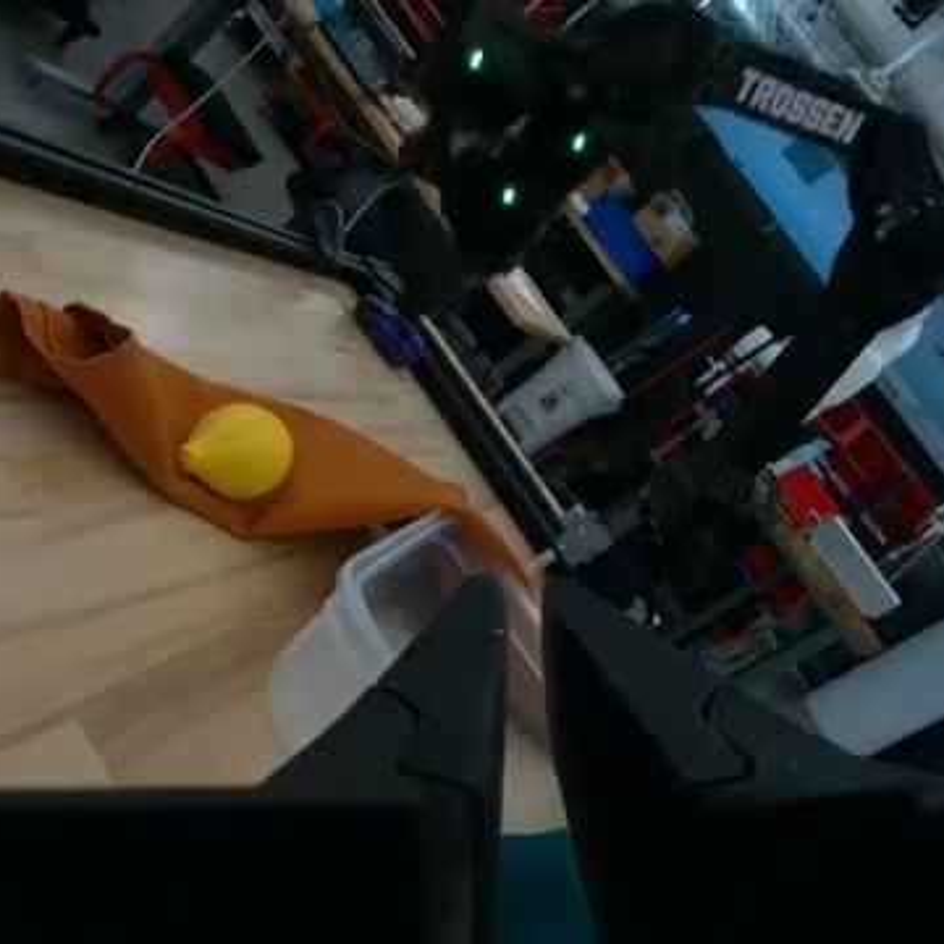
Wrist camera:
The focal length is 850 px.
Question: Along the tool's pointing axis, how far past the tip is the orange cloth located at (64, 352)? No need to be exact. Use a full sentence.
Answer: Measured along the approach axis, the fingertips are short of the orange cloth located at (64, 352) by 22 centimetres.

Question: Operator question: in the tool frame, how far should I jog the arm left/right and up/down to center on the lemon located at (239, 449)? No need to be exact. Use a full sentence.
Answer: In gripper coordinates, pointing the fingers straight at the lemon located at (239, 449) calls for a shift of 10 centimetres left and 6 centimetres down.

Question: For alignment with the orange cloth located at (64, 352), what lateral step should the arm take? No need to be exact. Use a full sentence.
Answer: The left/right gap between the gripper fingers and the orange cloth located at (64, 352) measures 15 centimetres left.

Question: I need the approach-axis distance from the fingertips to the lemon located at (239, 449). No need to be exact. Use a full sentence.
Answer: The along-axis distance from the fingertips to the lemon located at (239, 449) works out to 26 centimetres.

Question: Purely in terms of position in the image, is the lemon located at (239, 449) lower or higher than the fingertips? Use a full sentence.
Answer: In the image, the lemon located at (239, 449) appears higher than the fingertips.

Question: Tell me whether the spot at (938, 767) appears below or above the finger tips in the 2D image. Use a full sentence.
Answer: In the 2D image, the spot at (938, 767) is below the finger tips.

